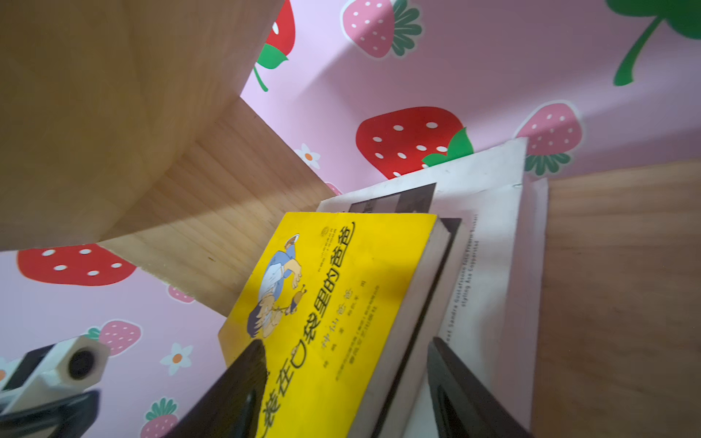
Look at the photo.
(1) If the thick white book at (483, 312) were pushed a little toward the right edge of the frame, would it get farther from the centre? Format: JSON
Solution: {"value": "yes"}
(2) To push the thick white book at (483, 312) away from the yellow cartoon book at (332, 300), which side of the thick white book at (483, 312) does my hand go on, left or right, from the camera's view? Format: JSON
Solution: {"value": "left"}
